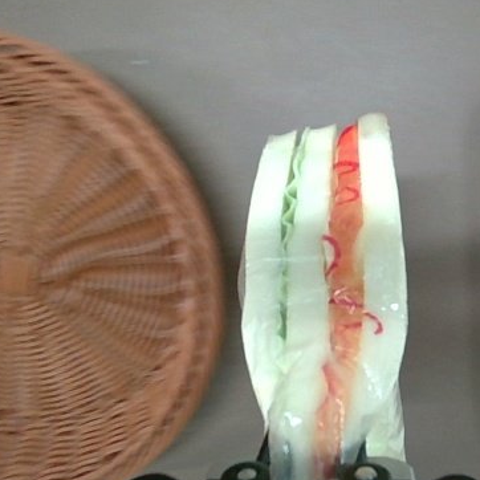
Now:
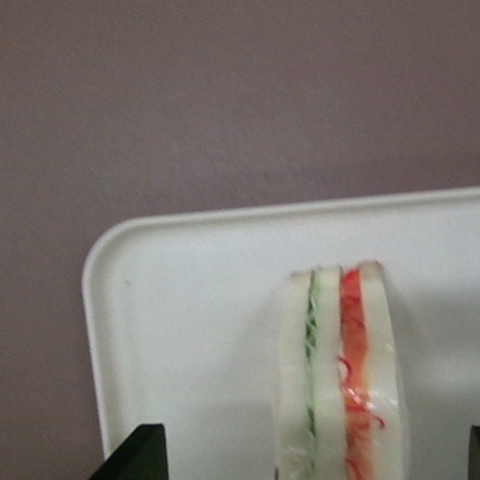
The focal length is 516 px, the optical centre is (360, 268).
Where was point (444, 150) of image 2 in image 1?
out of view
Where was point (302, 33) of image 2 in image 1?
out of view
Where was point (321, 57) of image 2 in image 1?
out of view
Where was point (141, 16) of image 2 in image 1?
out of view
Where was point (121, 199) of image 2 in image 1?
out of view
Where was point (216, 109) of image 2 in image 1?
out of view
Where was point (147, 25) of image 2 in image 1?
out of view
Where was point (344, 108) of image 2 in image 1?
out of view
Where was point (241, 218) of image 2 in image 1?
out of view
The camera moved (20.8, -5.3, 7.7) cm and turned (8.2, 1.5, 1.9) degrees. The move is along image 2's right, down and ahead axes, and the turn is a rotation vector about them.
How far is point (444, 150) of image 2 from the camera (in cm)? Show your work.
Match in image 1: out of view, so can't triangulate
Depth by eye ~ 26.4 cm
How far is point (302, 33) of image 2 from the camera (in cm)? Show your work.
Match in image 1: out of view, so can't triangulate
Depth by eye ~ 26.1 cm
